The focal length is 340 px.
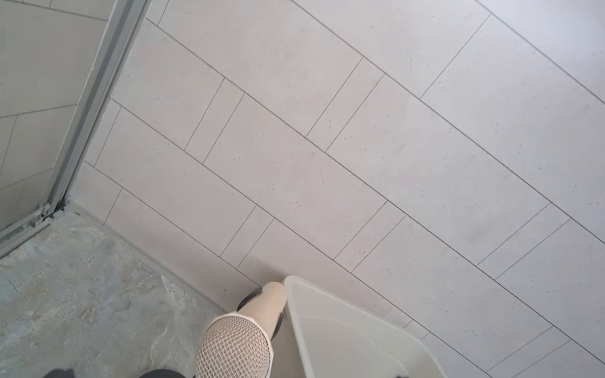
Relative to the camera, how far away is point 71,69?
0.395 m

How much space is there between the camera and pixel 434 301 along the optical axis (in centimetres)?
61.9

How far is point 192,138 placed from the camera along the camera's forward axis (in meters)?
0.533

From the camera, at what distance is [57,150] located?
0.465 m

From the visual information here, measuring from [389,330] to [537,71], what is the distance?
0.423 m

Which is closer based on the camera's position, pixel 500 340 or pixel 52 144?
pixel 52 144

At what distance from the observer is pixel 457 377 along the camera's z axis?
0.662 meters

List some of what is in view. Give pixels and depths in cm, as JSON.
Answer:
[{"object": "pink microphone", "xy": [233, 358], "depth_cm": 19.4}, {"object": "cream storage box", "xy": [344, 358], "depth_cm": 65.9}]

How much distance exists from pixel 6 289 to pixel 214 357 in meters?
0.359

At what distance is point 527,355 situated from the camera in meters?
0.644

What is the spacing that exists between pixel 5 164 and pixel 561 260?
788mm

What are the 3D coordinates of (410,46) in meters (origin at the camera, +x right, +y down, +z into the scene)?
(0.137, -0.178, 0.491)

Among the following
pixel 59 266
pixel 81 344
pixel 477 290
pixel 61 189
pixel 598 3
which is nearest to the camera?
pixel 81 344

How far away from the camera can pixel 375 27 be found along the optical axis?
0.482 metres

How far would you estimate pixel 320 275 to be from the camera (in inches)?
23.90

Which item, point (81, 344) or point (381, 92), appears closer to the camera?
point (81, 344)

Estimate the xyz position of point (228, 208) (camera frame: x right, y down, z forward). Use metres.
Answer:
(-0.131, 0.032, 0.569)

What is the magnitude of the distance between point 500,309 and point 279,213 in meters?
0.380
